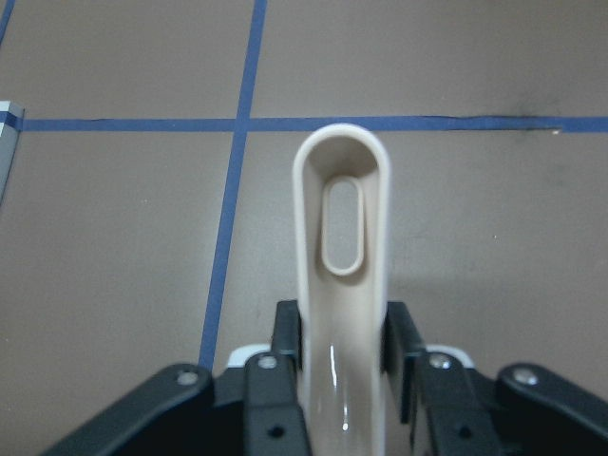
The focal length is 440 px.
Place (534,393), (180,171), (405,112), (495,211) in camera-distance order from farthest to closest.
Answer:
1. (180,171)
2. (405,112)
3. (495,211)
4. (534,393)

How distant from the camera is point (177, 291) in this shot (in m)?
0.294

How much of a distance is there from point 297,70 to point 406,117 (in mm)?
90

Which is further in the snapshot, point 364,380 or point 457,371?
point 364,380

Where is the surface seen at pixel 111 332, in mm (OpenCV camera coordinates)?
(-133, 72, 296)

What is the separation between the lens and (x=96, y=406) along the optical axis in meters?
0.284

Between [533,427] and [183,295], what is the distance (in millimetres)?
235

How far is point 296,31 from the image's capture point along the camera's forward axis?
0.332m

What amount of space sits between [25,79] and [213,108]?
19.6cm

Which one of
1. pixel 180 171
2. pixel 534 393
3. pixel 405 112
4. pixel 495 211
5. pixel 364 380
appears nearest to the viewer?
pixel 534 393

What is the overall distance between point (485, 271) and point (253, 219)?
0.148 metres

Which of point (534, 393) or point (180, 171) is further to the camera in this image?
point (180, 171)

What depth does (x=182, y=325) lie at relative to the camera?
0.286 m

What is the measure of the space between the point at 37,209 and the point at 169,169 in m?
0.114

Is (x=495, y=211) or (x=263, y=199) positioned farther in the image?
(x=263, y=199)

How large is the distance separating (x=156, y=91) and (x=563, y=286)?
1.031 ft

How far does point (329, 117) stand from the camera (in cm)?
30.4

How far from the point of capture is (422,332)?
0.815 feet

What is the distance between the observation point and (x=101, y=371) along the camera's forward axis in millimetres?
290

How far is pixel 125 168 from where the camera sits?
0.333 metres

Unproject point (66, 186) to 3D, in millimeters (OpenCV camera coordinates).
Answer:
(-189, -31, 342)

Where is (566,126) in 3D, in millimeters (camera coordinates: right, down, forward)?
(155, -60, 263)

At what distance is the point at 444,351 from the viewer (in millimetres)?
113
